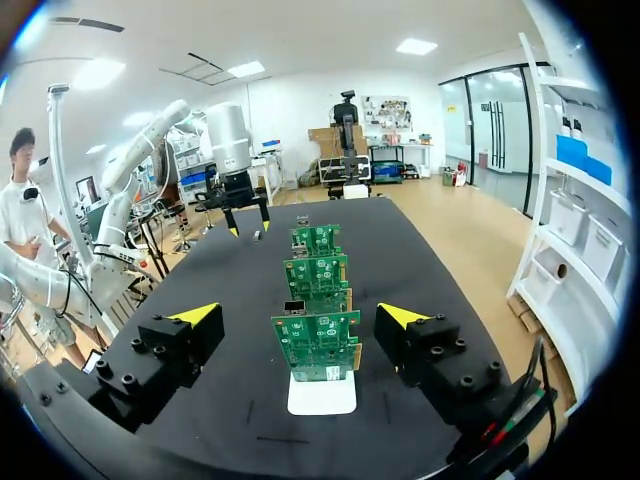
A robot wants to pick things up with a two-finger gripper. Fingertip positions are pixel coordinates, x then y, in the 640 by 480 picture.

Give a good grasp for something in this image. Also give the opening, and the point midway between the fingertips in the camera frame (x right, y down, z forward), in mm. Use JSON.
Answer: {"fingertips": [[268, 329], [373, 332]], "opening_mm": 86, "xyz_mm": [9, 78, 153]}

